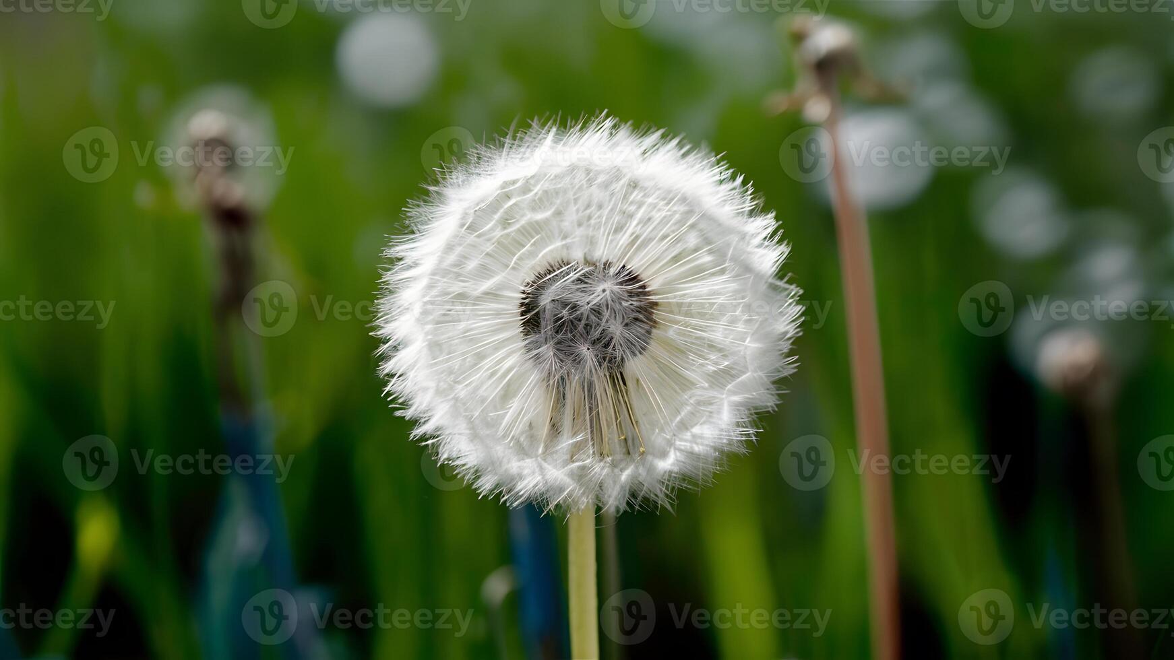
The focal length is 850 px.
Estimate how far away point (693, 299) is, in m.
0.091
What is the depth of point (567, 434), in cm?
8.9
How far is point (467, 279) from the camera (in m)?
0.093
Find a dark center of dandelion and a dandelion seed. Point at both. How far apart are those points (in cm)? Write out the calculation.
Dark center of dandelion: pixel (586, 316), depth ≈ 8.8 cm
Dandelion seed: pixel (587, 316), depth ≈ 8.8 cm
Difference across the image ≈ 0.0 cm
Depth difference = 8.8 − 8.8 = 0.0 cm
Total distance = √(difference across the image² + depth difference²) = √(0.0² + 0.0²) = 0.0 cm
